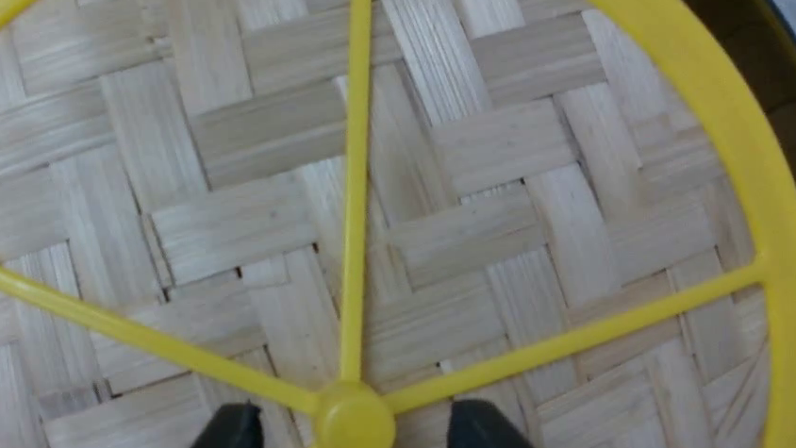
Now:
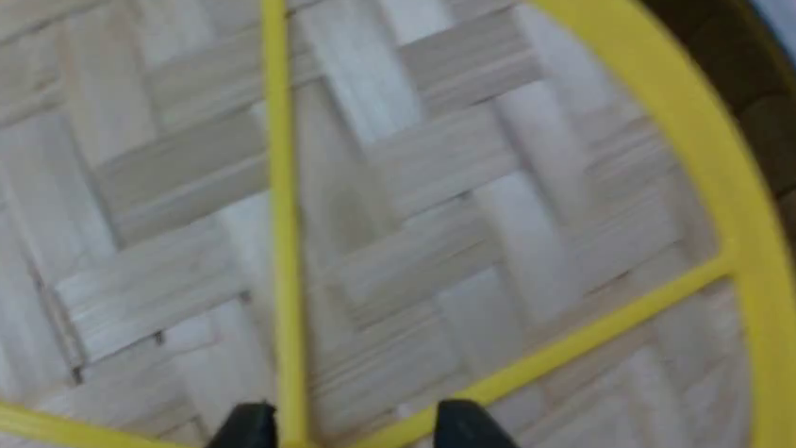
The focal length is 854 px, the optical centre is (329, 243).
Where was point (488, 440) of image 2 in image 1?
on the gripper
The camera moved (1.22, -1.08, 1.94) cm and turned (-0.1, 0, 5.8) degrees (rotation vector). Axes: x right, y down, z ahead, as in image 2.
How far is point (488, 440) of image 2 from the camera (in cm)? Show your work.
Match in image 1: it moves with the camera, so can't triangulate
Estimated depth ≈ 10.1 cm
